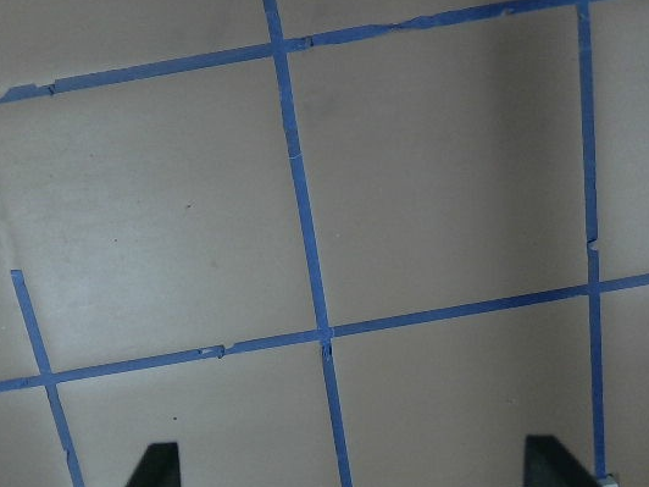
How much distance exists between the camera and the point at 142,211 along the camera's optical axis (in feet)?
1.515

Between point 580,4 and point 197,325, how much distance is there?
40.5 cm

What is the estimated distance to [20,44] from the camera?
1.395 feet

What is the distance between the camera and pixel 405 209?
18.67 inches

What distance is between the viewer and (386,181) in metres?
0.467

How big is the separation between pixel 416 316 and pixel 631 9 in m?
0.299

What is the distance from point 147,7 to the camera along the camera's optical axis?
425mm

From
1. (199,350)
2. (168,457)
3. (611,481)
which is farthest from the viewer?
(611,481)

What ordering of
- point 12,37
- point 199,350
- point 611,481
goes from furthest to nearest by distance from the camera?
1. point 611,481
2. point 199,350
3. point 12,37

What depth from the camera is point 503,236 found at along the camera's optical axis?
19.09 inches

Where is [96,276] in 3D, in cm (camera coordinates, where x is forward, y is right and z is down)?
(47.2, -19.2, 2.8)

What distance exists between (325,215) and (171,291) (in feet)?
0.480

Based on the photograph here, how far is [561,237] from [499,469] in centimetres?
23.0

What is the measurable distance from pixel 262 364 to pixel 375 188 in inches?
7.24

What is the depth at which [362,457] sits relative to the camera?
530 millimetres

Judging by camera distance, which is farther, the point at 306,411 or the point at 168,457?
the point at 306,411

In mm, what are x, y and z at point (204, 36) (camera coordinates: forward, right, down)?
(432, -92, -160)

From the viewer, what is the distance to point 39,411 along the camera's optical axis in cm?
50.0

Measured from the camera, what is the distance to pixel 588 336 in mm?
512

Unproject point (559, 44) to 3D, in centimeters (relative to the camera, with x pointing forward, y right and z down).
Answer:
(44.9, 18.5, -15.7)

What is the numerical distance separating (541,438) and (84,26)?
1.400ft

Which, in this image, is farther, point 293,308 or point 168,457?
point 293,308

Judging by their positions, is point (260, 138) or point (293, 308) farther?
point (293, 308)
